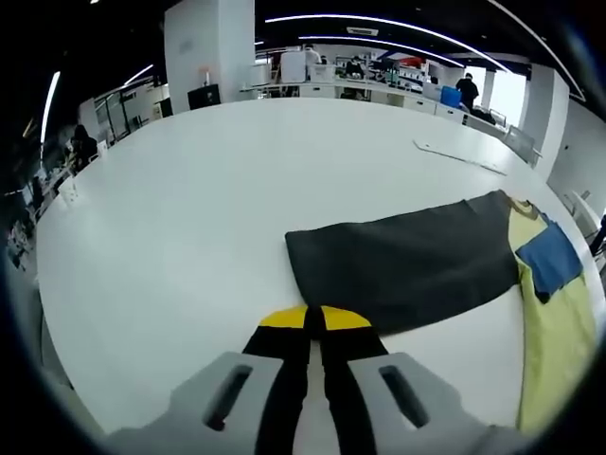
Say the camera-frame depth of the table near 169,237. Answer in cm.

20.1 cm

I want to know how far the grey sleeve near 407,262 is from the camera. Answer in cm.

15.6 cm

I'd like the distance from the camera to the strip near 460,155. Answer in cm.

37.5 cm

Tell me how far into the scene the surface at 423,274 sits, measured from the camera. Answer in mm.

147 mm

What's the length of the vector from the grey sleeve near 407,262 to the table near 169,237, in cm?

26.1 cm

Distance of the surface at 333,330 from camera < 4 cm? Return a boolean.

false

